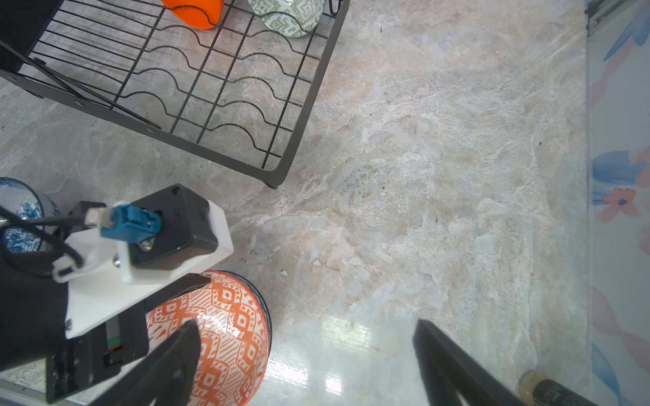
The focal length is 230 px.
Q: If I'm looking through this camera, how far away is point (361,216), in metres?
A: I'd say 0.298 metres.
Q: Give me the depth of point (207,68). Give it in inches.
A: It's 12.9 inches away.
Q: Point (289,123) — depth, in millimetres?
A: Roughly 318 millimetres from the viewpoint.
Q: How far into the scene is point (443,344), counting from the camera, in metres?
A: The depth is 0.077 metres.
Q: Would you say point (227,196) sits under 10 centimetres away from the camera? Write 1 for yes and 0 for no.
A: 0
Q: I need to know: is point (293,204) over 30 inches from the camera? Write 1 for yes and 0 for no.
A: 0
